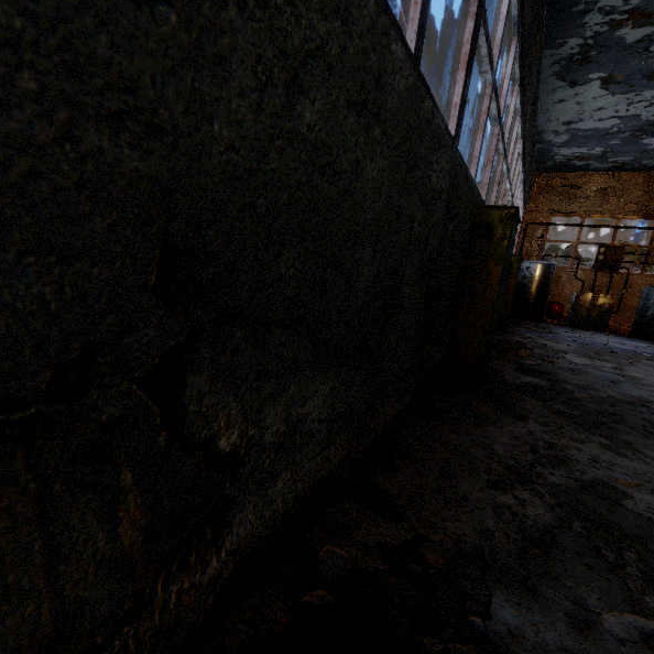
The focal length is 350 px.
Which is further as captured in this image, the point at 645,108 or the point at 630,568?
the point at 645,108

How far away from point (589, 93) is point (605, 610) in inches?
505

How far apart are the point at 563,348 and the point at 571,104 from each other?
7.23m

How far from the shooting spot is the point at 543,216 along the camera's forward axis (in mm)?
17358

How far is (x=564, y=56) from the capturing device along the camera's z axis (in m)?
8.67

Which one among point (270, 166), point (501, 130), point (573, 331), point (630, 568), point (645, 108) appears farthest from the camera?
point (573, 331)

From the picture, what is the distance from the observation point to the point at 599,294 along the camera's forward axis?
51.7 feet

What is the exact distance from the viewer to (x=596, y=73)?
9.17m

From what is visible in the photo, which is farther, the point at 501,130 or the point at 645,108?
the point at 645,108

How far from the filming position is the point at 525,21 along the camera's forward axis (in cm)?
528

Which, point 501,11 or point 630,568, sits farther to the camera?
point 501,11

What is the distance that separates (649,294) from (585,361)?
9787 millimetres

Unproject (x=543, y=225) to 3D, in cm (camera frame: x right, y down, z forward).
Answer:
(1006, -471, 1686)

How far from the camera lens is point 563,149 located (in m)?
14.2

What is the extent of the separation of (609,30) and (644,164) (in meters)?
9.95

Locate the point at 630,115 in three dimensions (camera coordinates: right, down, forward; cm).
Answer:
(908, -634, 1102)

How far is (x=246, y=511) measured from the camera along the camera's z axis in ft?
4.53

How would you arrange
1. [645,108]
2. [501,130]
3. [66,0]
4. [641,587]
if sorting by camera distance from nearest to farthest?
[66,0], [641,587], [501,130], [645,108]

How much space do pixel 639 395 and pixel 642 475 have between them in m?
3.53

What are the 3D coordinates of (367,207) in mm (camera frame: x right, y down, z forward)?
(202, -608, 1829)

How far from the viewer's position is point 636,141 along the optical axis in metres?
12.8

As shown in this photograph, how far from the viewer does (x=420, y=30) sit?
6.86 ft

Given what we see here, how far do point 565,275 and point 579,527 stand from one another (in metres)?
18.1
